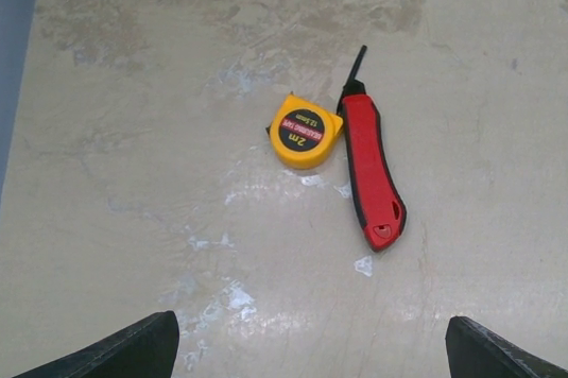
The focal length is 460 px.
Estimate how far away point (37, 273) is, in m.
0.407
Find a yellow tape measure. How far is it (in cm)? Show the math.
Pixel: (304, 129)
Edges: (286, 164), (317, 106)
Apparent span = sqrt((317 - 286)**2 + (164 - 106)**2) = 66 px
True span ~ 5.8 cm
Depth = focal length * true span / apparent span = 460 * 5.8 / 66 = 40.4 cm
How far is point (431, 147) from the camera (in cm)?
41.1
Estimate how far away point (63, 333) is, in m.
0.394
